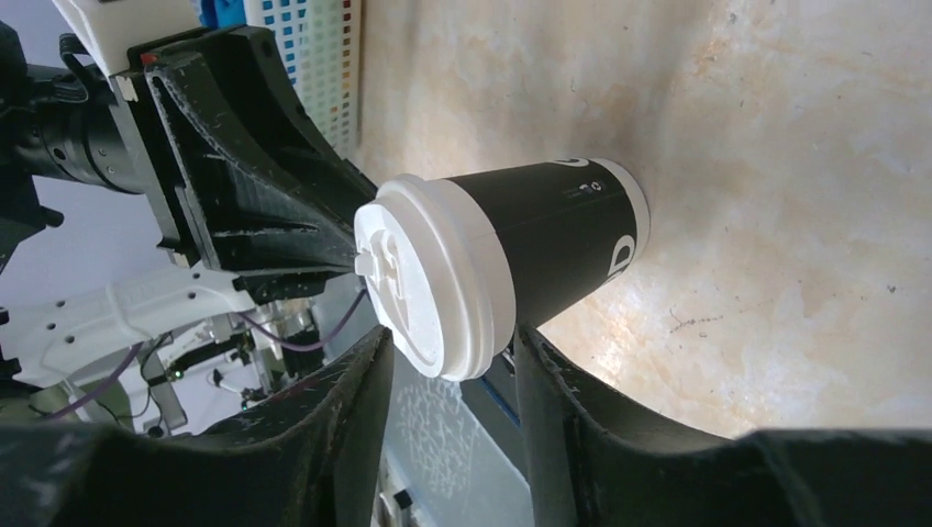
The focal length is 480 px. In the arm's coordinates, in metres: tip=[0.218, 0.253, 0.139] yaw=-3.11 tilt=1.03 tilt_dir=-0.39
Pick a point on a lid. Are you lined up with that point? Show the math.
Lid: at (423, 276)
Where the gripper would land if lowered vertically: (695, 235)
Error right in the image ≈ -0.025 m
Error up in the image ≈ 0.007 m, after correcting for the viewing angle (in raw pixels, the point is below the landing spot)
Image right, in the arm's axes = (cos(yaw), sin(yaw)) = (cos(-3.11), sin(-3.11)) = (-1.000, -0.032)
Image up, in the arm's axes = (-sin(yaw), cos(yaw)) = (0.032, -1.000)
Move = error right × image right + error up × image up = -0.025 × (-1.000, -0.032) + 0.007 × (0.032, -1.000) = (0.025, -0.006) m
Goal = tip + move = (0.218, 0.253) + (0.025, -0.006) = (0.243, 0.247) m
Distance to move = √(0.025² + (-0.006)²) = 0.026 m
Lined up (within 0.02 m)? 0.026 ≥ 0.02, so no
